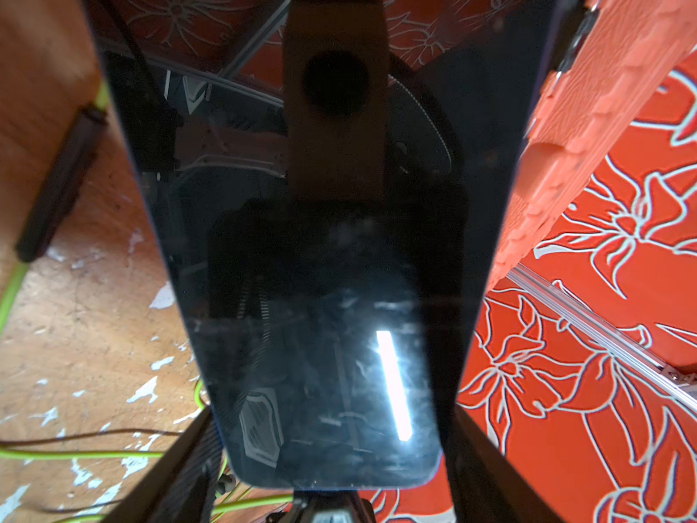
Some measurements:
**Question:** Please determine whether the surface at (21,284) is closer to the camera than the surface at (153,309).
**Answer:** Yep.

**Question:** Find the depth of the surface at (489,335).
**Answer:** 29.6 inches or so.

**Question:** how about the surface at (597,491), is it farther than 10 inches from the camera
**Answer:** Yep.

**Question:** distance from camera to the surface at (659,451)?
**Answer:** Close to 24.3 inches.

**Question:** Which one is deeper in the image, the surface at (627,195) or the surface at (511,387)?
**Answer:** The surface at (511,387) is the farther one.

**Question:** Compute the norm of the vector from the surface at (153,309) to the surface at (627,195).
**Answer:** Just about 24.9 inches.

